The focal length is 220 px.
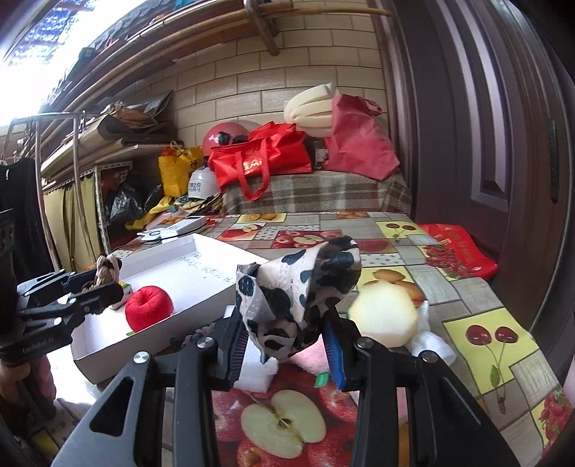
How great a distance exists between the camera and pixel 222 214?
904mm

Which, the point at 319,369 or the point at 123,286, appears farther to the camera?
the point at 123,286

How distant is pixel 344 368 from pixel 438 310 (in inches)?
9.85

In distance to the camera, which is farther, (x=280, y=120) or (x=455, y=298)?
(x=280, y=120)

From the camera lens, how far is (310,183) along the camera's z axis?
31.30 inches

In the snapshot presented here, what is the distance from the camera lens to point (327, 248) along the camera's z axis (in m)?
0.089

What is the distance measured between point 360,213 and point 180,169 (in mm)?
847

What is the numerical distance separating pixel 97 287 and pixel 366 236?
50.9 cm

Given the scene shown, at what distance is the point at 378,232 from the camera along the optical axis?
1.685 feet

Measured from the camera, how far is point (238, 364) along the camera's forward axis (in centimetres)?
7.9

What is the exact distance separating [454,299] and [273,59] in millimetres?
1313

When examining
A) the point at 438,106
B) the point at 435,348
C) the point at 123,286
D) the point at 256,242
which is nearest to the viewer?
the point at 435,348

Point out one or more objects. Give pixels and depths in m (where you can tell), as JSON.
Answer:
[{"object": "yellow puff", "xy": [383, 318], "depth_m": 0.172}, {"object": "black-and-white cow-print cloth", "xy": [298, 291], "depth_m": 0.084}, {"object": "red plush apple", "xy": [149, 313], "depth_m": 0.207}, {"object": "fruit-print tablecloth", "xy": [478, 331]}, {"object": "dark door", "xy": [503, 143]}]

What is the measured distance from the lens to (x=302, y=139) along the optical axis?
32.06 inches

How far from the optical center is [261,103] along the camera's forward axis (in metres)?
1.013

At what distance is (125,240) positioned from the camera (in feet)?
3.574

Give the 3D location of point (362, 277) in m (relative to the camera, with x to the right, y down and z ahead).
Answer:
(0.124, 0.055, 0.340)

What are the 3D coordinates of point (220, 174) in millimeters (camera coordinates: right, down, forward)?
(-262, -282, 841)
